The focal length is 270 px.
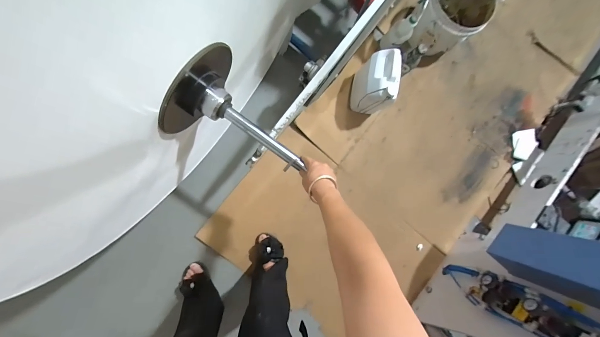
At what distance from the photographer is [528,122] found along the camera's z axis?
134.9 cm

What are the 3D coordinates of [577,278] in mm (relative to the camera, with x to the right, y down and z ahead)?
(1070, 425, 1043)

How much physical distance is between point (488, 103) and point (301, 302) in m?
1.277

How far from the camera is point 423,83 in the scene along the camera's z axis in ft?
4.147

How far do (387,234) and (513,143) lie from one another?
30.10 inches

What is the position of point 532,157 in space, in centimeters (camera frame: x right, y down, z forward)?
(110.2, -5.0, 128.5)

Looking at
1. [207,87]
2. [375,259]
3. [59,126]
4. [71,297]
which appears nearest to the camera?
[375,259]

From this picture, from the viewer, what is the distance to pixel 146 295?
110.0 centimetres

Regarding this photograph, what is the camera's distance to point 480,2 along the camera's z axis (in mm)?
1094

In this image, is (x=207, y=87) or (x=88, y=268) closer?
(x=207, y=87)

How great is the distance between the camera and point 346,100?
1.216 metres

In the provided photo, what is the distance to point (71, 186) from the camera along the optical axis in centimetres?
46.7

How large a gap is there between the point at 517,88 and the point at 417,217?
836mm

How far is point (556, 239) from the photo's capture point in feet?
3.446

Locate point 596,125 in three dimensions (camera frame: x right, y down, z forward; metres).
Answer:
(1.167, -0.169, 1.067)

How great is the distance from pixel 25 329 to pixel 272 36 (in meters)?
1.374

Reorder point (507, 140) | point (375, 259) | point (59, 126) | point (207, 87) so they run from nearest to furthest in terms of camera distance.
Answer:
1. point (375, 259)
2. point (59, 126)
3. point (207, 87)
4. point (507, 140)

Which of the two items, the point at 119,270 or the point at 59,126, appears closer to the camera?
the point at 59,126

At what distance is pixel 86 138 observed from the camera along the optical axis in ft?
1.496

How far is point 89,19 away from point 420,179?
122.6cm

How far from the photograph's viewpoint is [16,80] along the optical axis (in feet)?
0.986

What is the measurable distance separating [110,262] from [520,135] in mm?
1886

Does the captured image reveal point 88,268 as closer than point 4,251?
No
